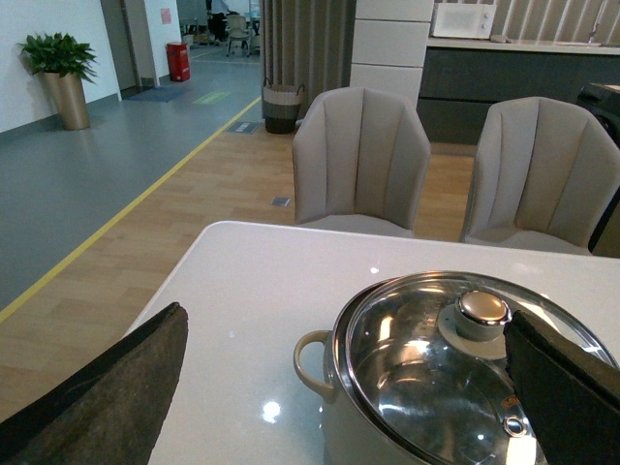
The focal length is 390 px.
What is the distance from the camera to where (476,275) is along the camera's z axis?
466 millimetres

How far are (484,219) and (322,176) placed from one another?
625 millimetres

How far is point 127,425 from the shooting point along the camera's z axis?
0.243 feet

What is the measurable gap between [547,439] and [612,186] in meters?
1.499

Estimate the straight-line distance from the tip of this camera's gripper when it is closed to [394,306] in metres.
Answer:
0.368

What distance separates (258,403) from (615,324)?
0.592 metres

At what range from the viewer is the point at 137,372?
2.97 inches

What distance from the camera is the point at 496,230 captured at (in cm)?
147.2

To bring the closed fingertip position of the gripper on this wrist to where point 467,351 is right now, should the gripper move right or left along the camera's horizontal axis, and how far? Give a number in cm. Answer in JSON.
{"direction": "right", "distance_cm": 12.5}

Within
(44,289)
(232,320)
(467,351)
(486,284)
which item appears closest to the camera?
(467,351)

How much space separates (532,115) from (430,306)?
47.26 inches

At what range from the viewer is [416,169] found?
53.45 inches

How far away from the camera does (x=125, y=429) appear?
0.073m

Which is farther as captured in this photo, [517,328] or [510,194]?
[510,194]

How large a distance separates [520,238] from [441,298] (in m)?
1.156

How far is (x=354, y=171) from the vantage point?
1494mm

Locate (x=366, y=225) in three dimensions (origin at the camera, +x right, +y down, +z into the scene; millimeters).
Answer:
(221, -50, 1496)

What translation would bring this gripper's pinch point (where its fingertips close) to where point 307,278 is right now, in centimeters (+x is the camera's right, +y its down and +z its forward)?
(-1.2, 5.2, 61.0)

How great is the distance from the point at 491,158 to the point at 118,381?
144.0cm

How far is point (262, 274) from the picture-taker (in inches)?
28.20

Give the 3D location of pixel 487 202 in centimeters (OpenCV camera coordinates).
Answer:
(64.4, -12.7, 139.0)

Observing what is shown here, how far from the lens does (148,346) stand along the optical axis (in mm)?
80

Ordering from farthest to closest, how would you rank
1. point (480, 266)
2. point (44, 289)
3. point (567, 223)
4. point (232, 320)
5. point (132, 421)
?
point (44, 289) > point (567, 223) > point (480, 266) > point (232, 320) > point (132, 421)

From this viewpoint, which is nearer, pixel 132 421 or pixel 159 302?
pixel 132 421

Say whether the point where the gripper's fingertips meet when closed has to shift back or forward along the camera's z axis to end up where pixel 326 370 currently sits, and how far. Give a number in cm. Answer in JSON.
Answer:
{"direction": "forward", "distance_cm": 27.4}

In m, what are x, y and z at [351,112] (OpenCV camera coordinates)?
(0.152, -0.457, 1.409)

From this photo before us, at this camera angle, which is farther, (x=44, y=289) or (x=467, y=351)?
(x=44, y=289)
